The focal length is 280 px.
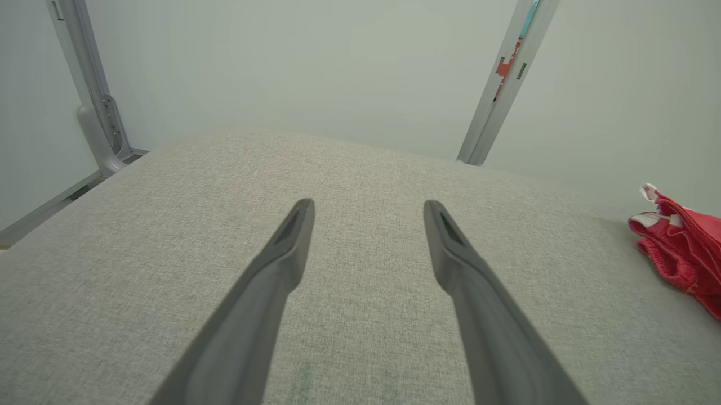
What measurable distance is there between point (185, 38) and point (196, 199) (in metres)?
0.604

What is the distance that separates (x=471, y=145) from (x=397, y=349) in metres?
0.646

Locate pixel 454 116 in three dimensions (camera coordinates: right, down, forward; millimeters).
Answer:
(224, -185, 682)

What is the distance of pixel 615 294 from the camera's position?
0.236 metres

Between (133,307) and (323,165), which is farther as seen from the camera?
(323,165)

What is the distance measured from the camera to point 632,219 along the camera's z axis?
0.926ft

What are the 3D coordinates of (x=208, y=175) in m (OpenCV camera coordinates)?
(-0.169, -0.017, 0.297)

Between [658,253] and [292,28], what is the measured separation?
0.714m

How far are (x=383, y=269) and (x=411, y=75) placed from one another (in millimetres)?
544

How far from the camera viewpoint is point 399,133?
71.8 cm

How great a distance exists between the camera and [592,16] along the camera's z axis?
54.2cm

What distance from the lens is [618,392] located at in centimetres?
17.0

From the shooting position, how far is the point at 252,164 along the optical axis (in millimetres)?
323

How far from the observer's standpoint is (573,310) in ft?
0.706

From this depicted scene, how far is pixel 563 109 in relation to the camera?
646 mm

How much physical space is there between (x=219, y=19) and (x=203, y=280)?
0.664 m

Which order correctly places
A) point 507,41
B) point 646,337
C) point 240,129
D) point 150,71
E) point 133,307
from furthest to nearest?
point 150,71, point 507,41, point 240,129, point 646,337, point 133,307

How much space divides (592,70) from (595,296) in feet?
1.956

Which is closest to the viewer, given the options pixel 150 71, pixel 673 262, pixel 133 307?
pixel 133 307

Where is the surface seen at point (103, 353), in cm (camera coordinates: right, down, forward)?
(-14.9, 9.3, 14.6)

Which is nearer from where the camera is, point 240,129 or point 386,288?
point 386,288

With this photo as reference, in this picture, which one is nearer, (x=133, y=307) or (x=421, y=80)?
(x=133, y=307)

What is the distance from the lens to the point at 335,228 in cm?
25.0
